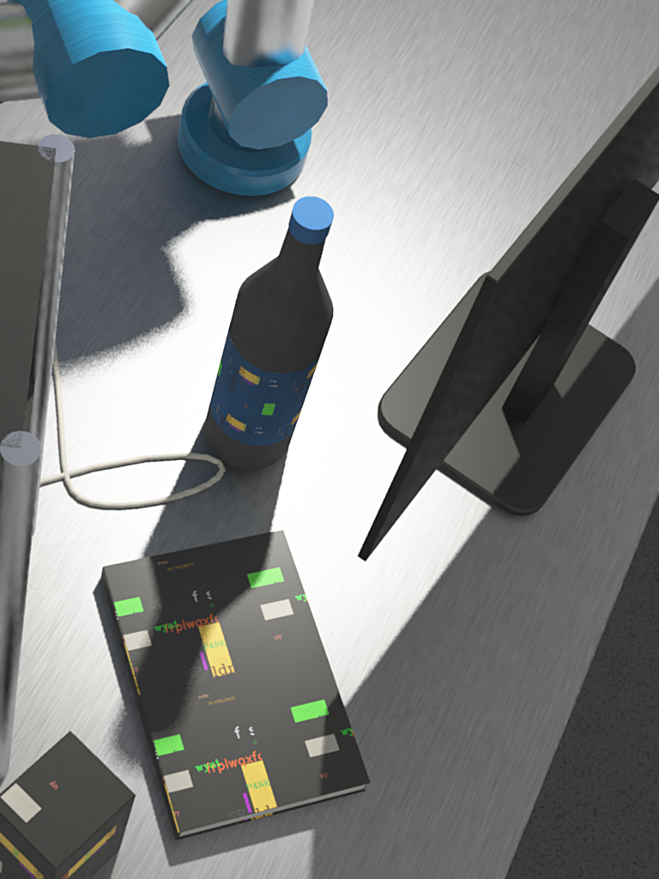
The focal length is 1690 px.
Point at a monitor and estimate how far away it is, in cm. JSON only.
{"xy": [506, 324], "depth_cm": 114.4}
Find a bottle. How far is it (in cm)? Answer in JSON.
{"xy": [273, 346], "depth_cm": 127.3}
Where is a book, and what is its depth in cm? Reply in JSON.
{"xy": [232, 683], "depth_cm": 130.6}
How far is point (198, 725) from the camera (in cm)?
128.3
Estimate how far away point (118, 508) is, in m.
1.39
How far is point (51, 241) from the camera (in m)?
1.02
